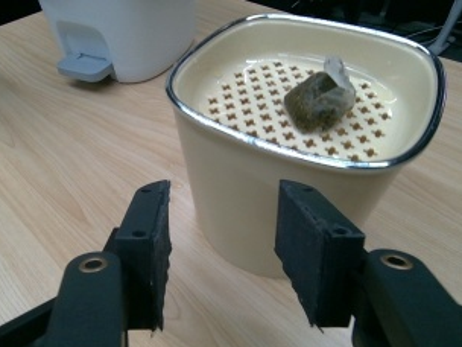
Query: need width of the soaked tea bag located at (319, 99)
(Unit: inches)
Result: Roughly 1.2in.
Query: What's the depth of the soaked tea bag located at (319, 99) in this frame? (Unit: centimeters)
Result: Around 19.5cm.
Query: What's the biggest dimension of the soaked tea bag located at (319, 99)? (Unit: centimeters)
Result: 4.3cm end to end.
